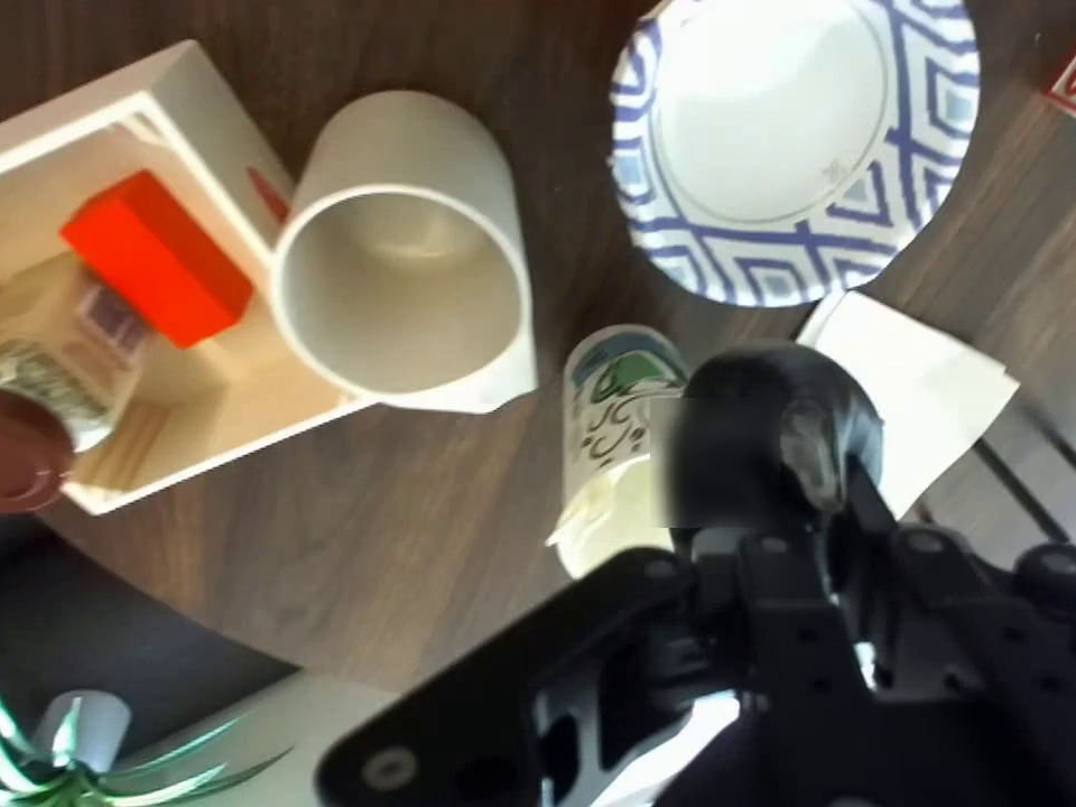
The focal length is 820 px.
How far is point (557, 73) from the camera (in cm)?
32.4
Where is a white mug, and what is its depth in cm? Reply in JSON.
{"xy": [401, 270], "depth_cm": 33.8}
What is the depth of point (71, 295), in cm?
29.8
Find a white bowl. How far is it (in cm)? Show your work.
Pixel: (795, 102)
Edges: (613, 153), (965, 153)
Span in the image = 965 − 613 = 352 px
True span ≈ 14.1 cm
Distance from the camera = focal length × true span ÷ span in the image = 820 × 14.1 ÷ 352 = 32.8 cm
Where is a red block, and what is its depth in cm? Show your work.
Pixel: (132, 233)
Edges: (124, 297), (200, 227)
Span in the image = √((200 − 124)² + (297 − 227)²) = 103 px
True span ≈ 3.8 cm
Distance from the camera = focal length × true span ÷ span in the image = 820 × 3.8 ÷ 103 = 30.3 cm
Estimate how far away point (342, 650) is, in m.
0.52
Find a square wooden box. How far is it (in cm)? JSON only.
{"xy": [228, 396], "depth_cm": 36.5}
